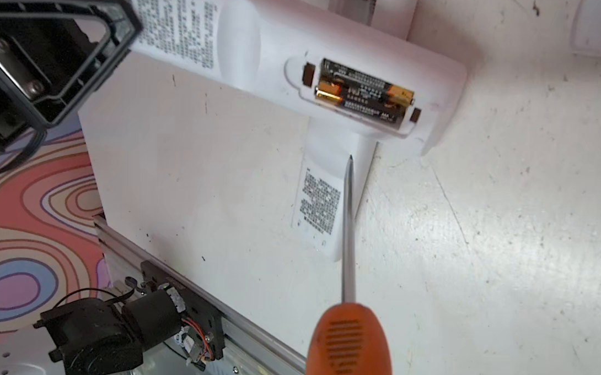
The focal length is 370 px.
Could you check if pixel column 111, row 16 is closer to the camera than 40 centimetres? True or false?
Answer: true
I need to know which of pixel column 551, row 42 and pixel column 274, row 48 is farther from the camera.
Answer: pixel column 274, row 48
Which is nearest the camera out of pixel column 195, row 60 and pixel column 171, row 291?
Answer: pixel column 195, row 60
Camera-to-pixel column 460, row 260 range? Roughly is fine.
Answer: 21 centimetres
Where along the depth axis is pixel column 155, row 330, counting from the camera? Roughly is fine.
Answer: 48 centimetres
